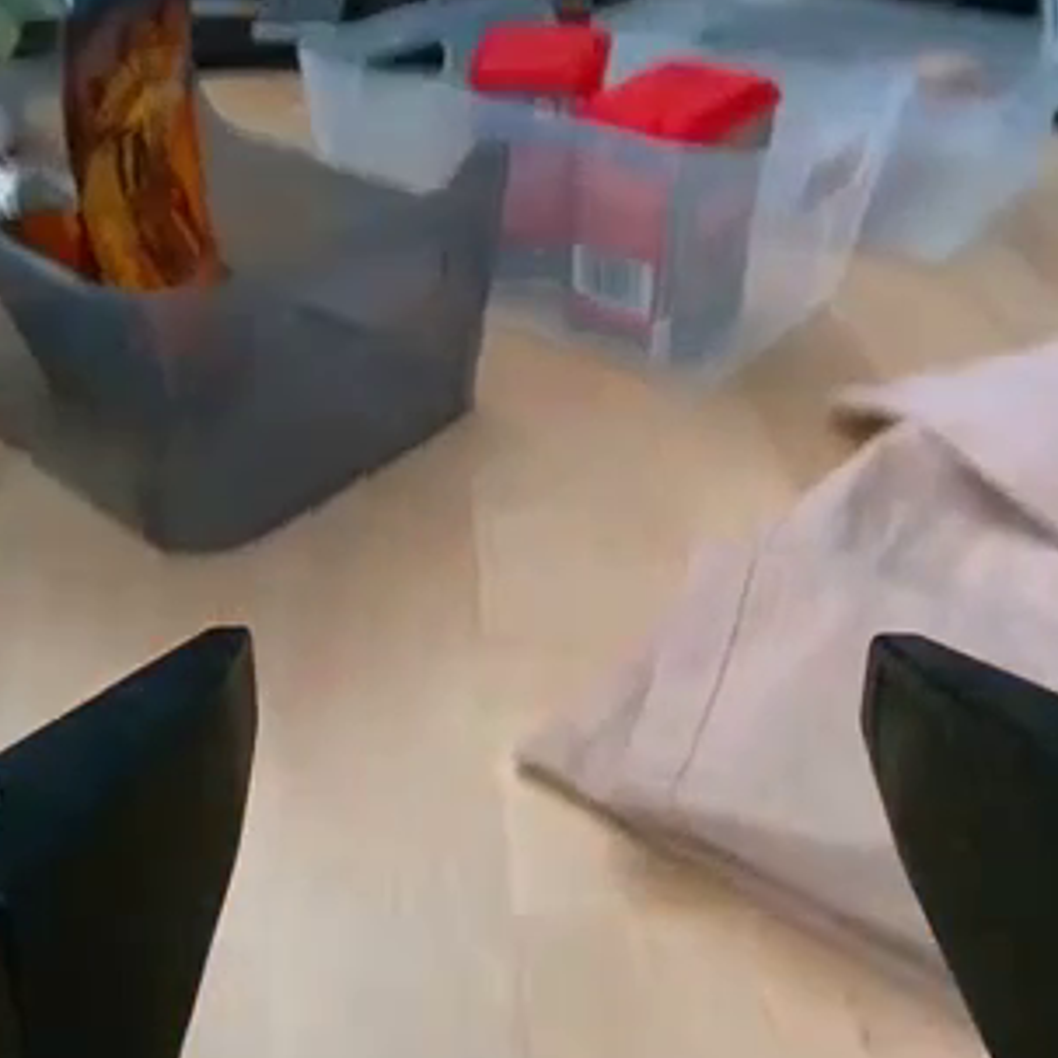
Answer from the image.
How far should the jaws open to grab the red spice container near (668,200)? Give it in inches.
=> 2.2
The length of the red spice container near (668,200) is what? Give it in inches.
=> 3.8
